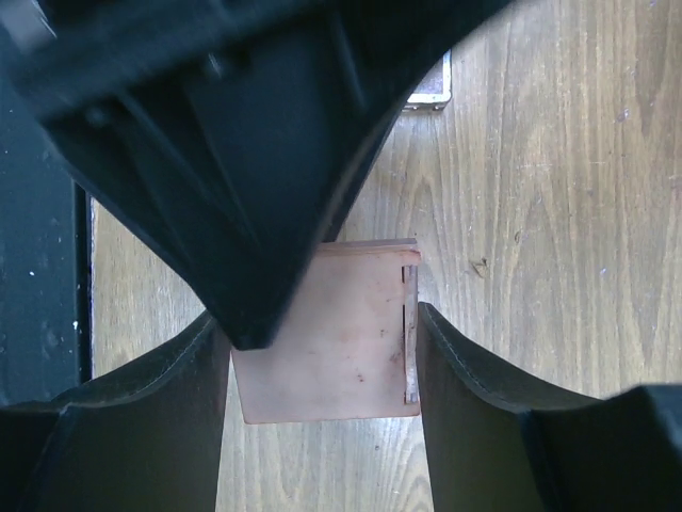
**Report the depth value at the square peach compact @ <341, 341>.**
That's 143 mm.

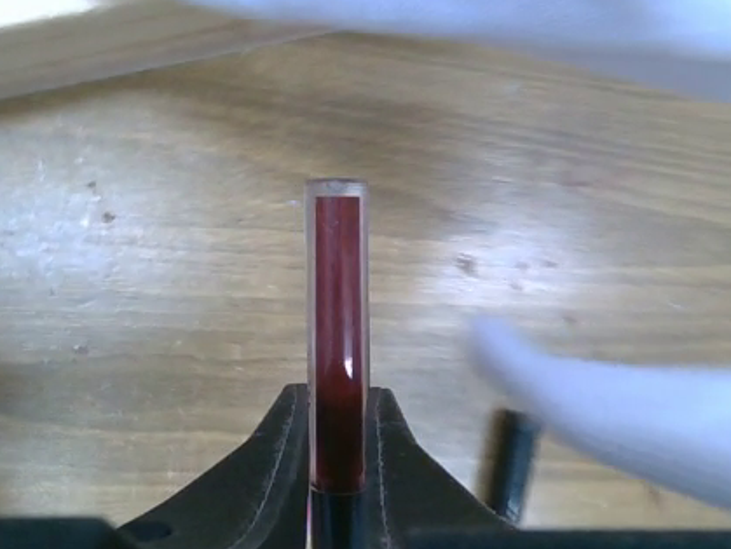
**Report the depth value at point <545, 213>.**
That's 257 mm.

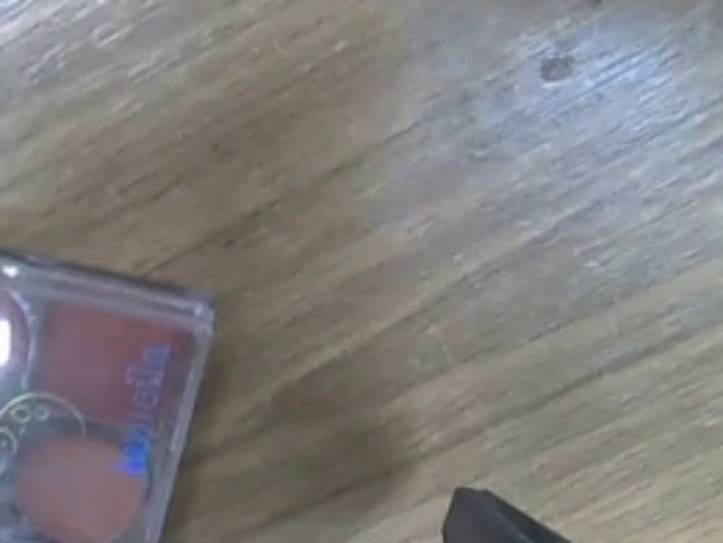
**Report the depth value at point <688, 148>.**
That's 154 mm.

